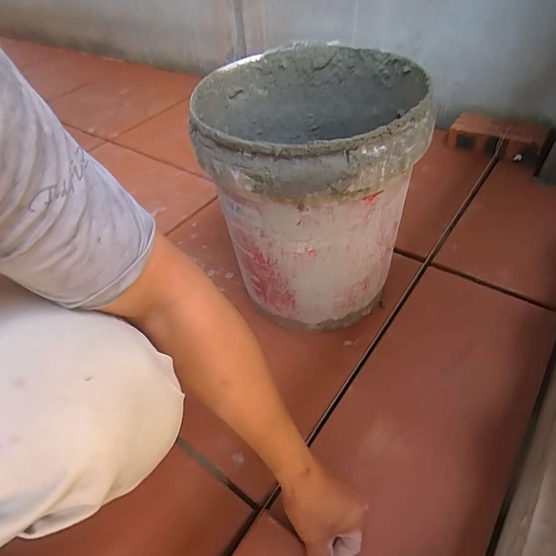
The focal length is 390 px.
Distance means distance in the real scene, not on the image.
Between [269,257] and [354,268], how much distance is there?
11.6 centimetres

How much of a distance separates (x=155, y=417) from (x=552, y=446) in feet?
1.377

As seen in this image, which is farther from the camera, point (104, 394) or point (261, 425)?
point (261, 425)

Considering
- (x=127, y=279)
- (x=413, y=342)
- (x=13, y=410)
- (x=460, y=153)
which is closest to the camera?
(x=13, y=410)

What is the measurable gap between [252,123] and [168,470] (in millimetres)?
519

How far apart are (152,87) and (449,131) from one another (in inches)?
44.26

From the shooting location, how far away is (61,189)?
21.2cm

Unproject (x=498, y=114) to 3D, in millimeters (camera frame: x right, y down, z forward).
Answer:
(502, -371, 887)

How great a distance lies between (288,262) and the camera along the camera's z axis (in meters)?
0.515

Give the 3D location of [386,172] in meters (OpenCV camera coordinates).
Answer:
(0.114, -0.112, 0.412)

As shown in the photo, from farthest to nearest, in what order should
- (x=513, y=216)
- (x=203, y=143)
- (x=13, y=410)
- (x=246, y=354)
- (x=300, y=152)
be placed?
(x=513, y=216) > (x=203, y=143) > (x=300, y=152) > (x=246, y=354) > (x=13, y=410)

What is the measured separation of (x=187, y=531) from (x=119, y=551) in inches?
3.10

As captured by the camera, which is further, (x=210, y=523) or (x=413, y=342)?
(x=413, y=342)

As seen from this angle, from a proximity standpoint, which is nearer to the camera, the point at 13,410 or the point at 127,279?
the point at 13,410

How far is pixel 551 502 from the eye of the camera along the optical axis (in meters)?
0.360

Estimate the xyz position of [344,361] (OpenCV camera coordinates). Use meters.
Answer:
(0.102, 0.129, 0.600)

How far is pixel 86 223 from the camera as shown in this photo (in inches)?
9.13

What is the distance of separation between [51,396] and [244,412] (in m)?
0.176

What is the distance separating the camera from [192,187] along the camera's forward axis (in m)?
0.978

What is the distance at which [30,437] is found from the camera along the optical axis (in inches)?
8.24

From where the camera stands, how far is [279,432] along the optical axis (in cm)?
36.5

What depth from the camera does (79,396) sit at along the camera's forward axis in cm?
22.0

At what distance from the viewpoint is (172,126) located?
1.283m
